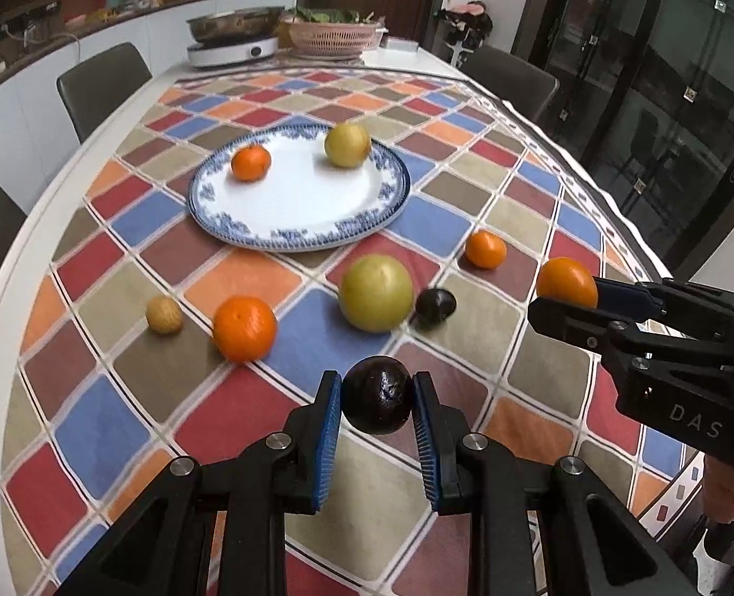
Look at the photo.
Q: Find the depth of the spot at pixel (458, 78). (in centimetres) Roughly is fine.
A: 69
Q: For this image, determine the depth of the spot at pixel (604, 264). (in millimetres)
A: 298
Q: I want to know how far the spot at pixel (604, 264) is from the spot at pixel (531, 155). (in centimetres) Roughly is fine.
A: 24
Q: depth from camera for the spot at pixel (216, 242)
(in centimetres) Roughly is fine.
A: 25
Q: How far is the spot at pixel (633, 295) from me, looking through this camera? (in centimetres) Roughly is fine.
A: 13
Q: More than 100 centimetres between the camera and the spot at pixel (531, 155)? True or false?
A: false
